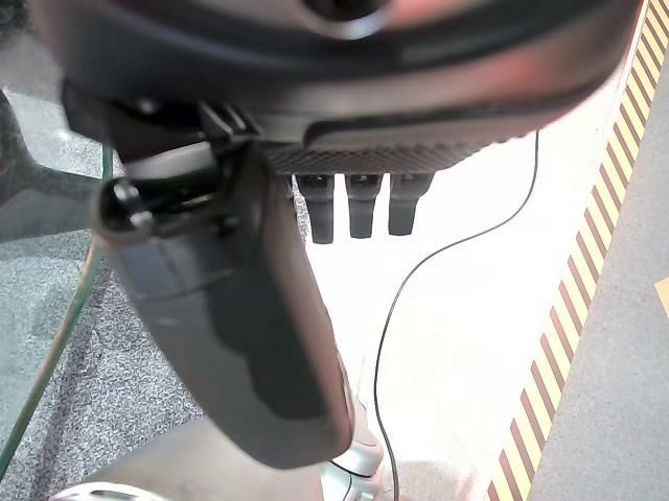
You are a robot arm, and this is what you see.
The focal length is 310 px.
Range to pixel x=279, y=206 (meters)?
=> 0.062 meters
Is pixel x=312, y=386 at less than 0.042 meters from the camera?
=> No
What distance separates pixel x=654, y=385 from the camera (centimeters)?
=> 81.3 centimeters
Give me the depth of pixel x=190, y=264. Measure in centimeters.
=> 5.2 centimeters
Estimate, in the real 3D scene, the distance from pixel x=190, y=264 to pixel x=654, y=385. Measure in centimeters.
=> 120.0 centimeters
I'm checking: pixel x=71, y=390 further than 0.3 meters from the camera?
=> Yes
